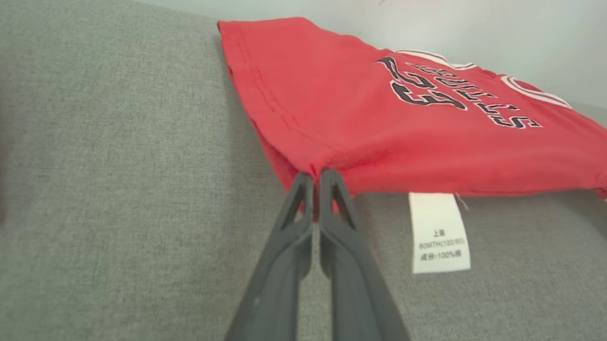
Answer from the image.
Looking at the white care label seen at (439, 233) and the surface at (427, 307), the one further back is the surface at (427, 307).
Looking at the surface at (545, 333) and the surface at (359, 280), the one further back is the surface at (545, 333).
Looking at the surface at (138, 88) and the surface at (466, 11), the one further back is the surface at (466, 11).
